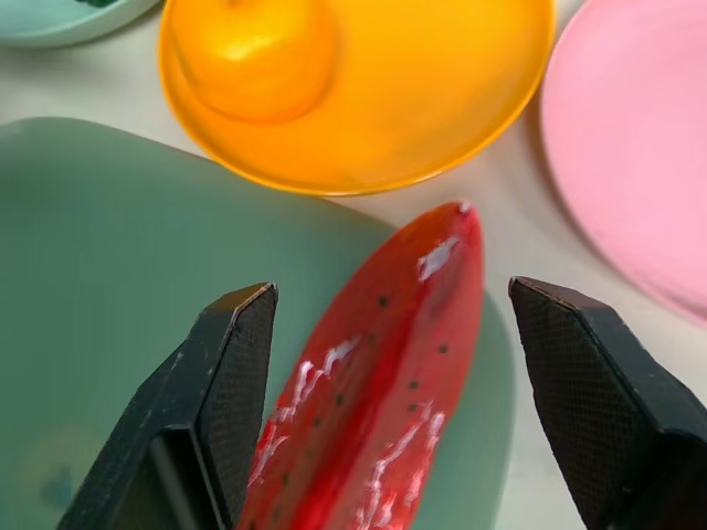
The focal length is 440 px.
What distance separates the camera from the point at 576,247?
198 mm

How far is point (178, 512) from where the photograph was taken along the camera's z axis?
6.0cm

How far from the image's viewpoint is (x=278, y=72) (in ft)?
0.642

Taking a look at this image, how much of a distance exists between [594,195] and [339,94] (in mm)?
133

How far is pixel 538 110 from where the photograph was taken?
21.6 centimetres

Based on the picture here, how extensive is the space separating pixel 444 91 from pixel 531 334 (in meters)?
0.162

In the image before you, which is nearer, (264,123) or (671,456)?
(671,456)

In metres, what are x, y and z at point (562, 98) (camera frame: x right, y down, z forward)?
(0.105, -0.081, 0.211)

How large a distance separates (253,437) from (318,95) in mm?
189

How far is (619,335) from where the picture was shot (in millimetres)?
69

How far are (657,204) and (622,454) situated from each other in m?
0.177

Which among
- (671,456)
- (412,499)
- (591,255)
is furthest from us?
(591,255)

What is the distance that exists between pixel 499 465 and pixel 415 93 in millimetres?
174

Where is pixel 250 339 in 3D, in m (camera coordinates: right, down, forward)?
(-0.018, 0.014, 0.081)

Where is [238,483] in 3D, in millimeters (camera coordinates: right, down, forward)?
(-18, 36, 71)

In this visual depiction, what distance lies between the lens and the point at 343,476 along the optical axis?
0.371 feet

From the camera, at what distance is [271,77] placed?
195 mm

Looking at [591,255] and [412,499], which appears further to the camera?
[591,255]

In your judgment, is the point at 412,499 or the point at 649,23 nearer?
the point at 412,499

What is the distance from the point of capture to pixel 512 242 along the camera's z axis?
20.1 cm

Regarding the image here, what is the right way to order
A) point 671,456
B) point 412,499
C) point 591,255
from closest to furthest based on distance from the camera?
point 671,456, point 412,499, point 591,255

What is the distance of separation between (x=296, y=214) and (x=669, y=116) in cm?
18.7

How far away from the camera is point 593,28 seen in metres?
0.218
